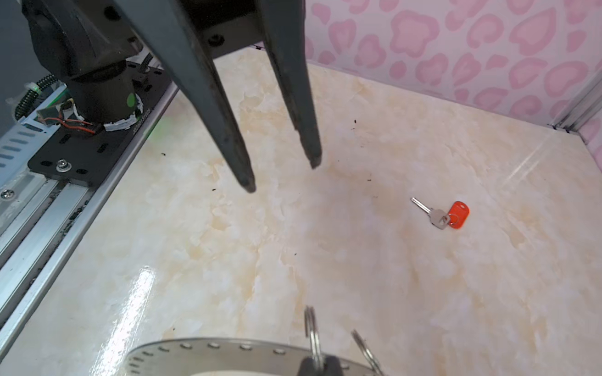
How far away does the red-orange tag at pixel (459,215) sit from the point where this was shot?
Answer: 38.9 cm
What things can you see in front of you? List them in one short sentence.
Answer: I can see a key with a red-orange tag, two dark gripper fingers, part of a robot on a metal rail, a curved metal rim with slots, some metal rings and a pink patterned wall.
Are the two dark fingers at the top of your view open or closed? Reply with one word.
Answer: Open
depth from camera for pixel (549,63)
Answer: 56.2 cm
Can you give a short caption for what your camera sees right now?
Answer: Tagged key on a marbled surface
